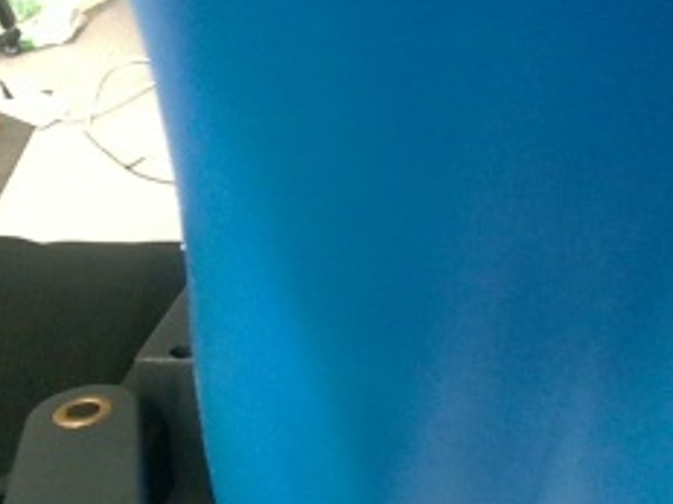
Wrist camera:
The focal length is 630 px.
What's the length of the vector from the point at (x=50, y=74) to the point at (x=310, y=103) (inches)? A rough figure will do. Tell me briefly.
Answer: Estimated: 97 in.
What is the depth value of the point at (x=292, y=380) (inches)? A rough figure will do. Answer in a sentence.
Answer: The point at (x=292, y=380) sits about 2 in away.
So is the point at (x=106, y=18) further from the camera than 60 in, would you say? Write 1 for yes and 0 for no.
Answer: 1
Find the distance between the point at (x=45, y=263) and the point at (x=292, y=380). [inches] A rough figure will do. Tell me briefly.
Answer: Estimated: 16 in.
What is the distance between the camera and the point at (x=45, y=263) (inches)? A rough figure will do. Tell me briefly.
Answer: Close to 16 in.
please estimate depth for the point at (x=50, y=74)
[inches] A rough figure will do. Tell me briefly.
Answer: Somewhere near 87 in.
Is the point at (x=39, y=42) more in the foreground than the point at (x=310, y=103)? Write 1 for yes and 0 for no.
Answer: 0
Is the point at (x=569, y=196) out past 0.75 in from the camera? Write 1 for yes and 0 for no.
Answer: 1
